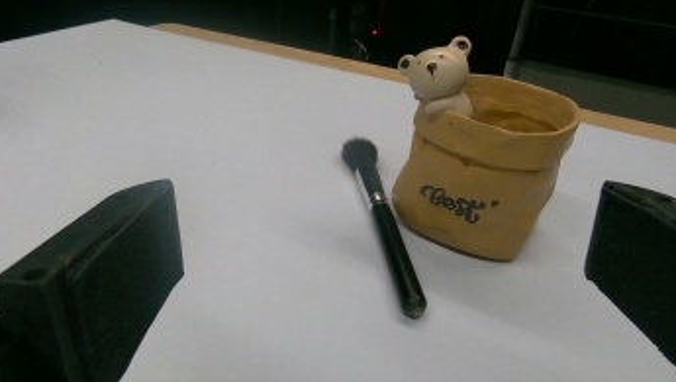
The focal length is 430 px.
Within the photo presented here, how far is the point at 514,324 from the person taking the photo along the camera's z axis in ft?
0.637

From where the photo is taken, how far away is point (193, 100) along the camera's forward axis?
0.396 m

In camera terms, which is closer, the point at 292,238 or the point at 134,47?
the point at 292,238

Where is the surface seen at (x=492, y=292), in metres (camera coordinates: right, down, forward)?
(0.076, 0.050, 0.209)

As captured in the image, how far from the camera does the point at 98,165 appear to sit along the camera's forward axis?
0.981 ft

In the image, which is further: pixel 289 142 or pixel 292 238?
pixel 289 142

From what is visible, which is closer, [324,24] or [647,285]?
[647,285]

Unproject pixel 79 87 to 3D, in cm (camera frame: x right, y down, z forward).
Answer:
(-25.4, -10.2, 41.6)

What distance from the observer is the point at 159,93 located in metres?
0.411

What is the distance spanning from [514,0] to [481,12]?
14.1 cm

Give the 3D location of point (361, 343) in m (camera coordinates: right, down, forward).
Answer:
(0.010, 0.065, 0.184)

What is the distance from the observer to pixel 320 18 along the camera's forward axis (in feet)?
5.312

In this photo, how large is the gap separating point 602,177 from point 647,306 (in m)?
0.266

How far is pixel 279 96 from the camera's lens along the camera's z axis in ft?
1.351

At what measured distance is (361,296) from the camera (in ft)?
0.676

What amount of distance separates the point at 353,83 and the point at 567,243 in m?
0.278

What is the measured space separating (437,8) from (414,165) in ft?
5.226

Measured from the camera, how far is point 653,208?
75mm

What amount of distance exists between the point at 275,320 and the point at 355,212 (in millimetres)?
90

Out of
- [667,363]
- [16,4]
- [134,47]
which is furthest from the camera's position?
[16,4]

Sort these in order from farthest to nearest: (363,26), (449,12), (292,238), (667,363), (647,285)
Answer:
(363,26), (449,12), (292,238), (667,363), (647,285)

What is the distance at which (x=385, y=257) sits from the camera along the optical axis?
0.749 feet

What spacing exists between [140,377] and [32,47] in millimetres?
513
